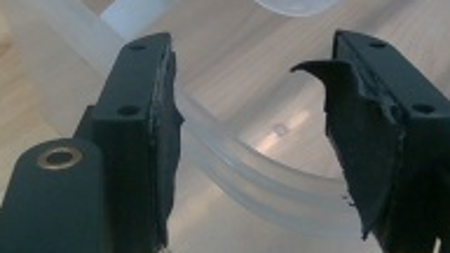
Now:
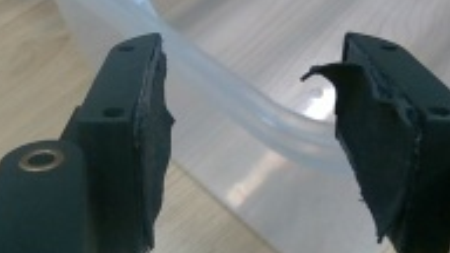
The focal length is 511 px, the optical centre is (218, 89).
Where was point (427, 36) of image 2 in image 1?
hidden
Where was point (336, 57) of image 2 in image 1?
[303, 92]
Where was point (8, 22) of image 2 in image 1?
out of view
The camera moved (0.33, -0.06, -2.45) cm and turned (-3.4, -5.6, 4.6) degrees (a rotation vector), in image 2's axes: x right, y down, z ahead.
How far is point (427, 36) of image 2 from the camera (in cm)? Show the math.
In image 1: hidden, so can't triangulate
Depth by eye ≈ 27.5 cm
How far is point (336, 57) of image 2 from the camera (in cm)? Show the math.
In image 1: (303, 92)
Lens distortion: small
With the camera's turn undone = (303, 92) rotated by (3.4, 5.6, -4.6) degrees = (354, 52)
Shift in x = 354 - 336 = 18 px
Pixels from centre = 354 - 218 = 136 px
Depth = (focal length * move right - pixels from centre * move ahead) / shift = (511 * 0.33 - 136 * (-2.45)) / 18 = (168.63 - (-333.2)) / 18 = 501.83 / 18 = 27.9 cm
